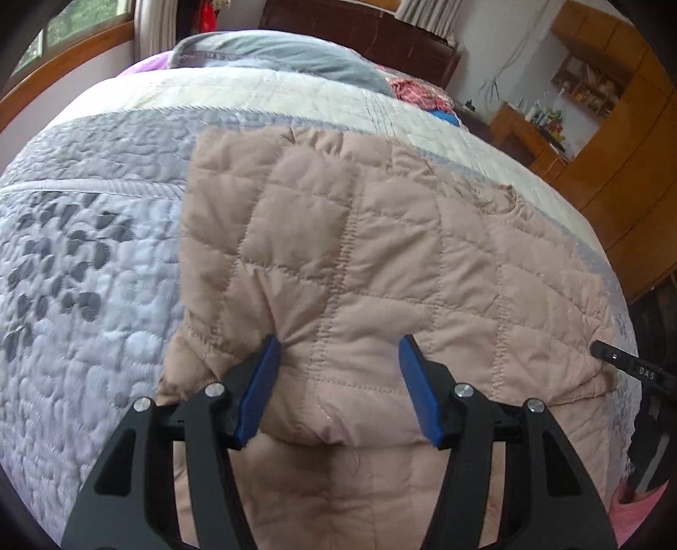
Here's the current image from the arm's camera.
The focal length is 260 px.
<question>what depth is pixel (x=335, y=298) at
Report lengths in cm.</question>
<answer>12.7</answer>
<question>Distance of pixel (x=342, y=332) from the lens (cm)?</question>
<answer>12.1</answer>
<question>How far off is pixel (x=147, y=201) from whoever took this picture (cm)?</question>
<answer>15.0</answer>
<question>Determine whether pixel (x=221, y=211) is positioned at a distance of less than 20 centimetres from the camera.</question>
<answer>Yes.</answer>
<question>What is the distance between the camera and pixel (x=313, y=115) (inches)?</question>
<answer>10.5</answer>
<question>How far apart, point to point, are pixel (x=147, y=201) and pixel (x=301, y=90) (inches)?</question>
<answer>11.1</answer>
